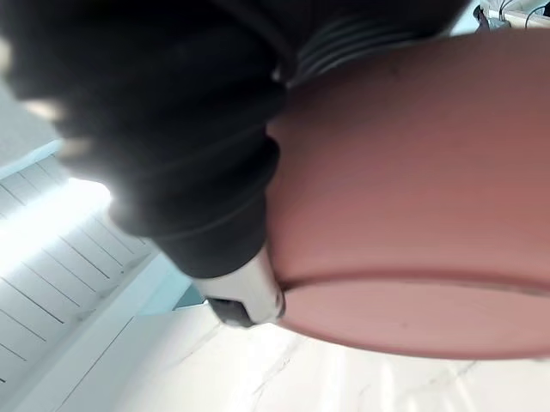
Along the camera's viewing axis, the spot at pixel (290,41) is 5.6 cm out.
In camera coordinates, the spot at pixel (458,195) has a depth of 6.5 cm.
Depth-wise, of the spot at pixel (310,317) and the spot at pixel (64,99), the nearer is the spot at pixel (64,99).
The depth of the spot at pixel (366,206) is 7.2 cm.
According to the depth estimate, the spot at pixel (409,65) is 6.7 cm from the camera.
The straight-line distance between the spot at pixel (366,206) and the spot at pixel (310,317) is 8.0 cm.
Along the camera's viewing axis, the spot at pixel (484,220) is 6.3 cm out.
